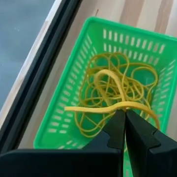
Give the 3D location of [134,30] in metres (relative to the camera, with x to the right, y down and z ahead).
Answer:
(0.050, -0.063, 0.169)

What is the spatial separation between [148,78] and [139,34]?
6.3cm

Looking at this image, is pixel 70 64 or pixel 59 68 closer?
pixel 70 64

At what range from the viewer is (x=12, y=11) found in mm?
1443

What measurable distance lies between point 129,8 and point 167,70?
128 millimetres

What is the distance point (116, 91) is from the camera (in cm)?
20.1

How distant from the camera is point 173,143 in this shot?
0.193ft

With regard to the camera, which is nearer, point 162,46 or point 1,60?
point 162,46

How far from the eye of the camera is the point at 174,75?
14.8 cm

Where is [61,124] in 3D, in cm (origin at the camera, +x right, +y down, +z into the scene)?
(-3.0, 4.0, 18.5)

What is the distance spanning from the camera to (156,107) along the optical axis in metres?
0.174

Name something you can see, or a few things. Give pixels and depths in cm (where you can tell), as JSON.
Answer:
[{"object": "green basket", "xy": [66, 98], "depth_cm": 18.2}, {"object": "yellow rubber band", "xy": [100, 107]}]

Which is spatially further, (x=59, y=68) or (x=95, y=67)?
(x=59, y=68)

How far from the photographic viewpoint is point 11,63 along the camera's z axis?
130.2 cm

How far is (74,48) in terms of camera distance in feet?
0.575

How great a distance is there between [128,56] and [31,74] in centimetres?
13.1

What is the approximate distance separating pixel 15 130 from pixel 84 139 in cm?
8.6

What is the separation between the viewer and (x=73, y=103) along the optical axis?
20.0 centimetres
